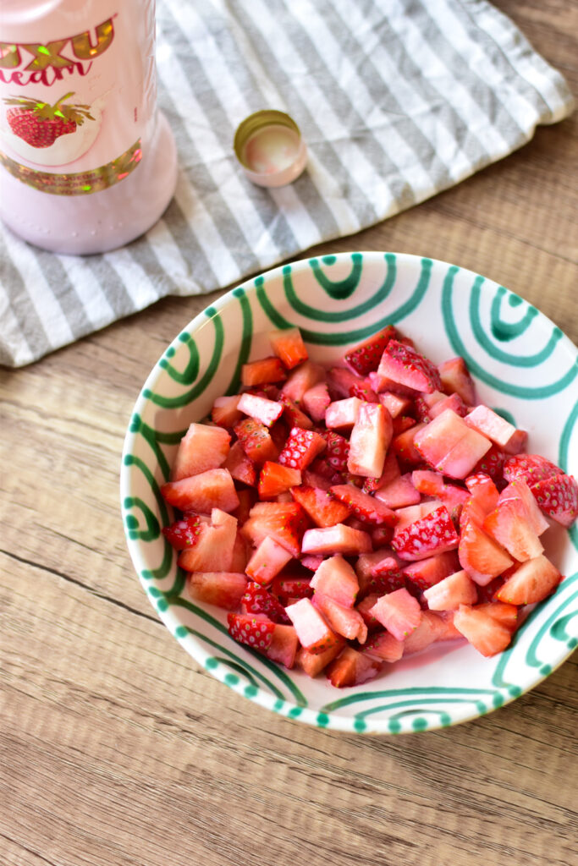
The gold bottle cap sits 51.8 cm from the camera.
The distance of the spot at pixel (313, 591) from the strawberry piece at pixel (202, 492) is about 4.9 cm.
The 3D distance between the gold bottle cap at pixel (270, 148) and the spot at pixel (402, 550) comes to 19.5 cm.
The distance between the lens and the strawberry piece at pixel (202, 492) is 41.3 cm.
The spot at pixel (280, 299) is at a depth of 43.5 cm.
